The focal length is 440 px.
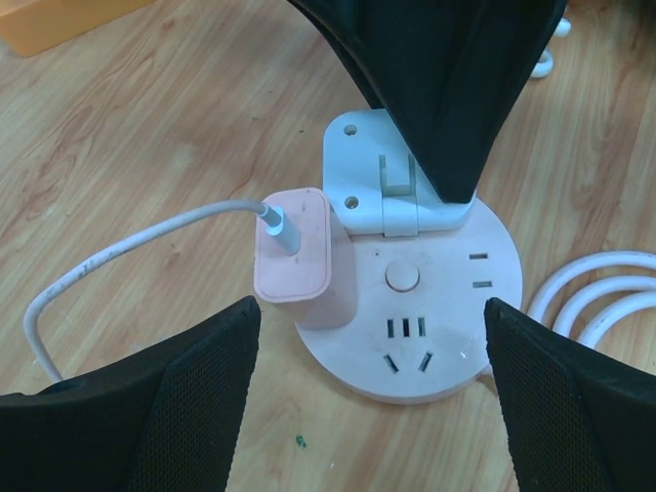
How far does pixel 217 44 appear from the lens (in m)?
0.307

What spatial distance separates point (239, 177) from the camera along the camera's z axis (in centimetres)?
25.9

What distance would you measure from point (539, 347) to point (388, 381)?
0.292 ft

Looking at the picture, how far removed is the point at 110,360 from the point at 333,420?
11.7 centimetres

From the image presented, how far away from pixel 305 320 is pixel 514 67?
0.374ft

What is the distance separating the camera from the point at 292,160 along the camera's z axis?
0.845ft

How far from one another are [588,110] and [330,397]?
0.208 m

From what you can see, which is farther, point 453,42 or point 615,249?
point 615,249

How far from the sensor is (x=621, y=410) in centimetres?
6.1

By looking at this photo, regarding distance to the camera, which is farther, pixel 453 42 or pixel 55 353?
pixel 55 353

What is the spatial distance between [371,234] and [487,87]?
0.076m

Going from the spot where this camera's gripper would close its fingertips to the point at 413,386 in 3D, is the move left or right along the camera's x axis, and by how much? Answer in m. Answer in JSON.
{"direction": "right", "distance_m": 0.019}

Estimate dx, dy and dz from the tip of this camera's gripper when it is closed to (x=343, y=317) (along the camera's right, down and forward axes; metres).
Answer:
(-0.008, 0.008, 0.026)

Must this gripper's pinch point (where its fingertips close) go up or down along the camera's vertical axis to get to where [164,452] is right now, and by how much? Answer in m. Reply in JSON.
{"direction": "down", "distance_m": 0.019}

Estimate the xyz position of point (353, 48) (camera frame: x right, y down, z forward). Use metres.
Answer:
(0.007, -0.057, 0.127)

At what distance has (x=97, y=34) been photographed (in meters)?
0.332

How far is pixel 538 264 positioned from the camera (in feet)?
0.676

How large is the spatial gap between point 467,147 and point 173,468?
0.430ft

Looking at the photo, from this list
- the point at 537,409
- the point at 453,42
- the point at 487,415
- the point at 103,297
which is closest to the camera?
the point at 537,409

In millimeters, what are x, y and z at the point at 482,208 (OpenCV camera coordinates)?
(69, -17, 192)

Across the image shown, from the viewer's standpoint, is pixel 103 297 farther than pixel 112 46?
No

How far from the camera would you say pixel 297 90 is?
0.278 metres

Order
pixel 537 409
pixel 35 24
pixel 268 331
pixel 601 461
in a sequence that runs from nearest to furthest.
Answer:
pixel 601 461 → pixel 537 409 → pixel 268 331 → pixel 35 24

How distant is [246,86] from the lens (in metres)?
0.287

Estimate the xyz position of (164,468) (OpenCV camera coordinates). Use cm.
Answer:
(-3.1, 4.2, 8.6)

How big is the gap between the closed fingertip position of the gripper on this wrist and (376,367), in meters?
0.040

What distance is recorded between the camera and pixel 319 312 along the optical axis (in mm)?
161
